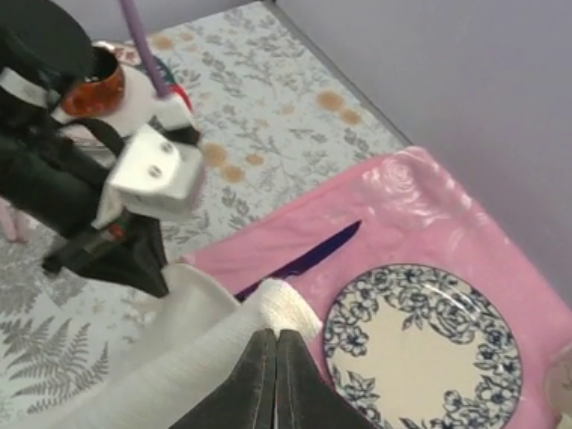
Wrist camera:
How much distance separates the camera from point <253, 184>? about 74.8 cm
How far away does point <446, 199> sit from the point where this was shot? about 74.3 cm
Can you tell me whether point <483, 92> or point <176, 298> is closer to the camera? point <176, 298>
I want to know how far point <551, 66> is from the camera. about 64.2 cm
